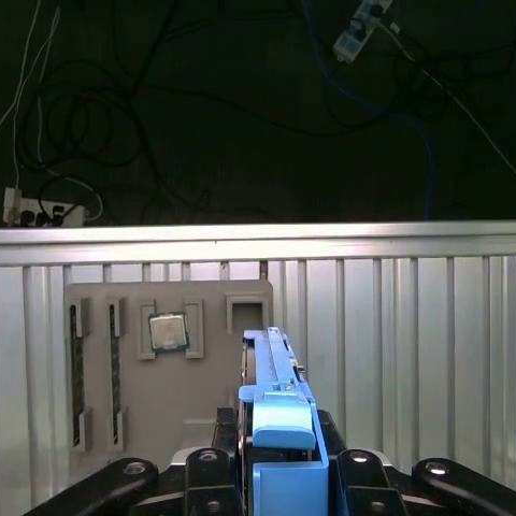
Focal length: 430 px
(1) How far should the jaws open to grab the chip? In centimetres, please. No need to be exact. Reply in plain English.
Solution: About 4 cm across.
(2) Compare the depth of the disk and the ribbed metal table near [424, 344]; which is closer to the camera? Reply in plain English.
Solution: The closer one is the disk.
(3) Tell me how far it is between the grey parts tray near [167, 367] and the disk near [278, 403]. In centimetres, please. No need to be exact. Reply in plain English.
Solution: 31 cm
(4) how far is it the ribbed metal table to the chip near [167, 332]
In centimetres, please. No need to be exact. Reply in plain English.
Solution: Around 27 cm.
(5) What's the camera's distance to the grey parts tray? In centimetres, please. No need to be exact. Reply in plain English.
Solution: Estimated at 43 cm.
